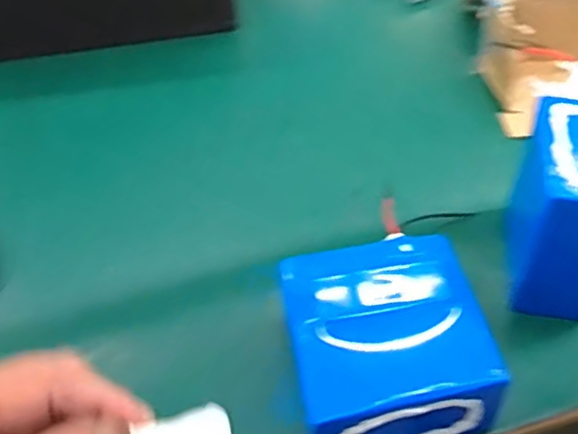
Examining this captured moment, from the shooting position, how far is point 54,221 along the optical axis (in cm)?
66.9

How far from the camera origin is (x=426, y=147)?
0.751 m

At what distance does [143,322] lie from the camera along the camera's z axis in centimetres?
60.2

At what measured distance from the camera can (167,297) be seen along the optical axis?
2.014 ft

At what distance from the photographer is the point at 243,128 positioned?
77.6cm

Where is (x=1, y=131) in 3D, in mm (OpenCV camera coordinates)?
(-311, -97, 759)

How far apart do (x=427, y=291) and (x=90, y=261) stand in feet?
1.098

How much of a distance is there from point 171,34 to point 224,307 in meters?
0.500

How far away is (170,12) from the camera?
92.2 cm

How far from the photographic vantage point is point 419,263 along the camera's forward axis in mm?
502

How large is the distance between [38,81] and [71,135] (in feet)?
0.491

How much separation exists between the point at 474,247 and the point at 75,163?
0.443 metres

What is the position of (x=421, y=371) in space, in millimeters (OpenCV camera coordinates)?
(97, 111, 445)

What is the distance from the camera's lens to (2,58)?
0.897m

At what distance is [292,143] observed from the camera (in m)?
0.755

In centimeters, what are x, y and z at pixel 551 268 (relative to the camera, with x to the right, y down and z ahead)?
(22.3, 4.3, 50.3)

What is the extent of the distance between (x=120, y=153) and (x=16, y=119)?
138mm

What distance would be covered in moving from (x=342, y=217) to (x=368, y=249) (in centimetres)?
15.0
